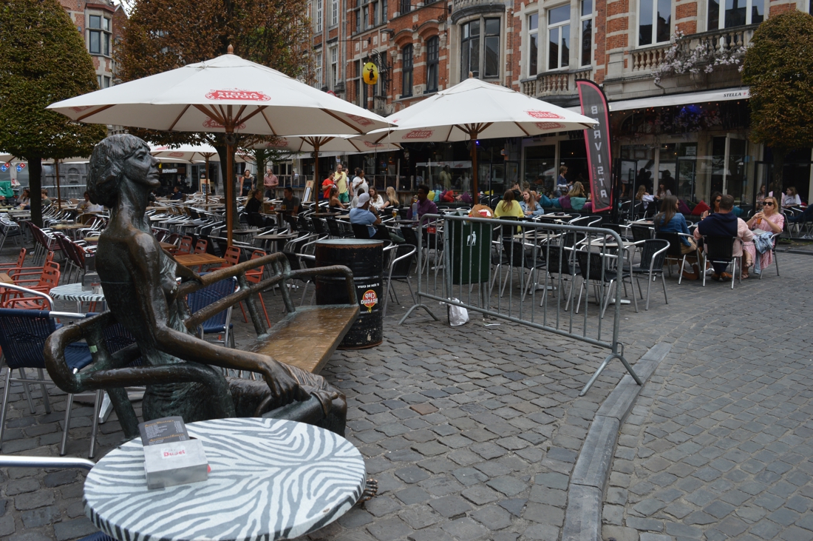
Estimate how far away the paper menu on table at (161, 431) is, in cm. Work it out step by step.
Edge pixels: (140, 434), (185, 428)
Physical span ~ 15.1 cm
Span in pixels = sqrt((185 - 140)**2 + (434 - 428)**2) = 45 px
Focal length ~ 640 px
Distance from the camera = focal length * physical span / span in pixels = 640 * 15.1 / 45 = 214.8 cm
